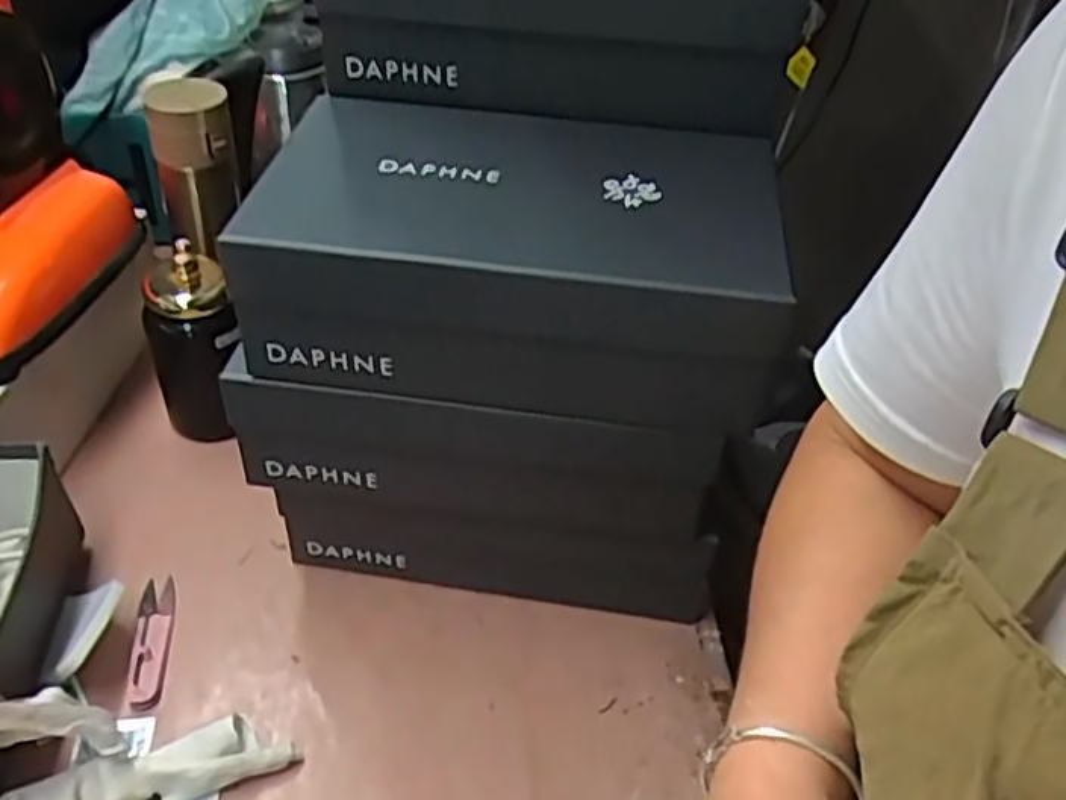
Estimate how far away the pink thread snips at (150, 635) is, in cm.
64.1
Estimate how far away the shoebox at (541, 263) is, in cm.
57.3
